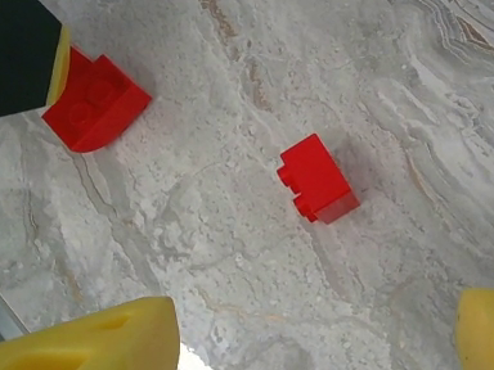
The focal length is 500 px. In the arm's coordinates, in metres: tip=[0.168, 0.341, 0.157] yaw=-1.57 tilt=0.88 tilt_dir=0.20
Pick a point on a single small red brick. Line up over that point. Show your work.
Single small red brick: at (318, 179)
Spot straight below the gripper: (391, 331)
Offset right in the image ≈ -0.024 m
Offset up in the image ≈ 0.061 m
Image right, in the arm's axes = (cos(yaw), sin(yaw)) = (cos(-1.57), sin(-1.57)) = (0.001, -1.000)
Image up, in the arm's axes = (-sin(yaw), cos(yaw)) = (1.000, 0.001)
Move = offset right × image right + offset up × image up = -0.024 × (0.001, -1.000) + 0.061 × (1.000, 0.001) = (0.061, 0.024) m
Target = tip + move = (0.168, 0.341) + (0.061, 0.024) = (0.229, 0.365) m
Distance to move = √(0.061² + 0.024²) = 0.066 m
Lined up already (within 0.02 m)? 0.066 ≥ 0.02, so no
